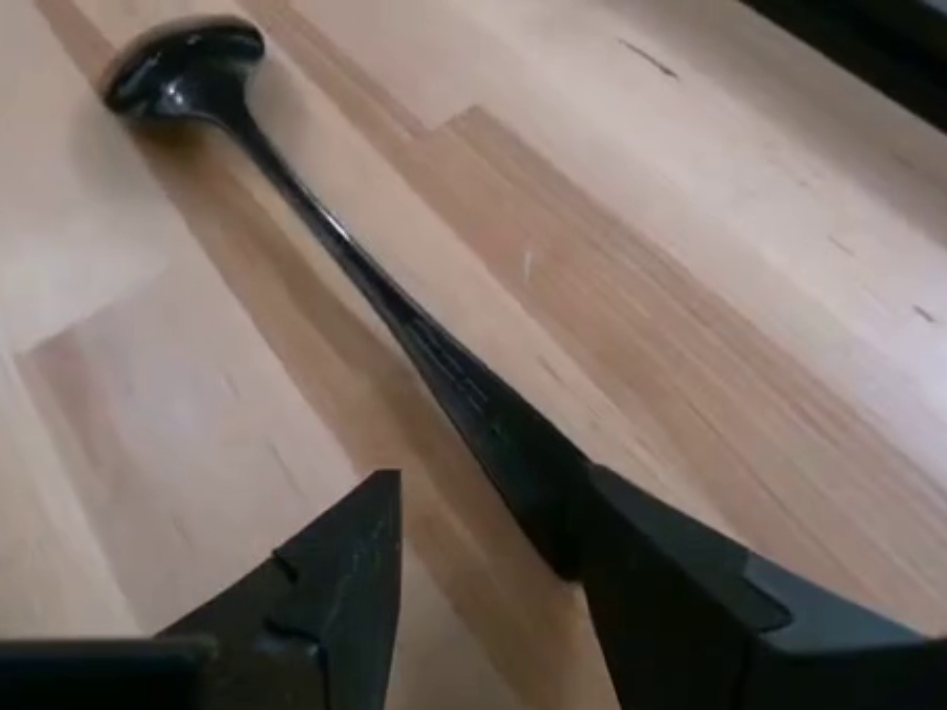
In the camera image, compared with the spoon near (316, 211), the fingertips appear lower.
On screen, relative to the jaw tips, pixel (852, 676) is lower.
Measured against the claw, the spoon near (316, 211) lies left.
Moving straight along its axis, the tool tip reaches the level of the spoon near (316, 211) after 39 millimeters.
